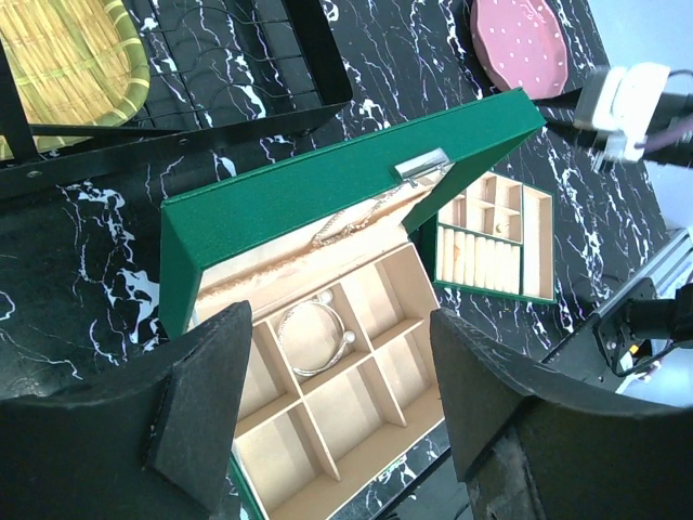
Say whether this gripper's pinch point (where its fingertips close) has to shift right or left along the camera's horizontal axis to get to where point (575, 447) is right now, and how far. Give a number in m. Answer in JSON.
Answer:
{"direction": "right", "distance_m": 0.033}

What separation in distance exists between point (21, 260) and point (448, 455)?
0.44 m

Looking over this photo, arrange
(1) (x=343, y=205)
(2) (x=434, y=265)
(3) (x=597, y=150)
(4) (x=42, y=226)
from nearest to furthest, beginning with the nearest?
(1) (x=343, y=205)
(4) (x=42, y=226)
(3) (x=597, y=150)
(2) (x=434, y=265)

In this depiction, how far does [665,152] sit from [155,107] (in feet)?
1.42

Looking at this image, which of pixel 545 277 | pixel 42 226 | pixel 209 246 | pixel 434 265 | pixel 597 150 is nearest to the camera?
pixel 209 246

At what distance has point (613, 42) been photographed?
78.0 centimetres

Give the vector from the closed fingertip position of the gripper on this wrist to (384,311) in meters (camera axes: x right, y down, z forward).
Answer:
(0.040, 0.030, 0.294)

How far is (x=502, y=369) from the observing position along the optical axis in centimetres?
9.0

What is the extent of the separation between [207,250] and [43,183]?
21.5cm

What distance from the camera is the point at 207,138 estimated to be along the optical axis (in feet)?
1.07

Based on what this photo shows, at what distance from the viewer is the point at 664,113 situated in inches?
13.55

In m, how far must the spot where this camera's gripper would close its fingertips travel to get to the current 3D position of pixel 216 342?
0.05

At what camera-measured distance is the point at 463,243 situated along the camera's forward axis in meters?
0.50

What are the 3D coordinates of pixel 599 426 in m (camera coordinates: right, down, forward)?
(0.032, 0.020, 0.053)

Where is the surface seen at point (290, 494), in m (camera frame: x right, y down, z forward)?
(-0.050, 0.203, 0.368)

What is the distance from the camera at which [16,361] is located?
0.29m

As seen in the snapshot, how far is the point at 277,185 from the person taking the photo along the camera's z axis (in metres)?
0.17

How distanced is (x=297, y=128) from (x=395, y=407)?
0.909 ft

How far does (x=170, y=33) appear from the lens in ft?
1.22

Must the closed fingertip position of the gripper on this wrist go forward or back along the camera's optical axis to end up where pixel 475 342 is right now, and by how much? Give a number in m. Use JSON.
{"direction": "back", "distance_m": 0.041}

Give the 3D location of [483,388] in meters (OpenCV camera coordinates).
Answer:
(0.031, 0.028, 0.095)

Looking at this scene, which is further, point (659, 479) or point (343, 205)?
point (343, 205)

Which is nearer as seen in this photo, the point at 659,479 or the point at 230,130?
the point at 659,479

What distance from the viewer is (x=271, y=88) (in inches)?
16.34

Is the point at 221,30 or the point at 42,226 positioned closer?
the point at 42,226

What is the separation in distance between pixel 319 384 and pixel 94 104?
27.8 cm

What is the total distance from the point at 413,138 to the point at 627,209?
2.300 feet
